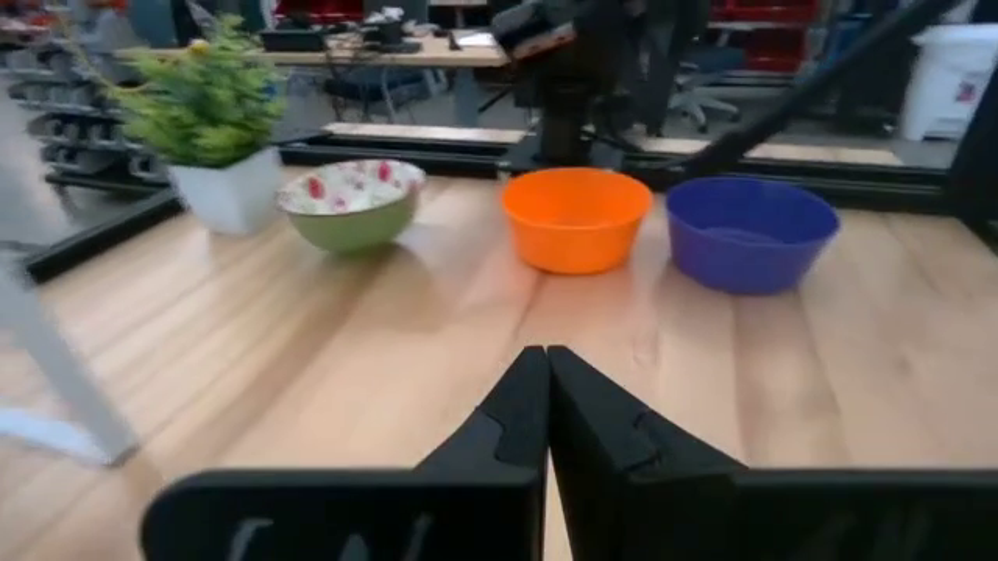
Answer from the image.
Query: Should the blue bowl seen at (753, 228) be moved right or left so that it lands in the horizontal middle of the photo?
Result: left
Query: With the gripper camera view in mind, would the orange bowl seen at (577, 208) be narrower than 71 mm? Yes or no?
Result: no
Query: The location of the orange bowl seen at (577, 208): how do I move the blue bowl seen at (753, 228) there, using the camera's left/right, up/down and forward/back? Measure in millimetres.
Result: left by 139 / up by 21 / forward by 34
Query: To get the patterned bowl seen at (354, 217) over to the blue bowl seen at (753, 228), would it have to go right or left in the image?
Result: right
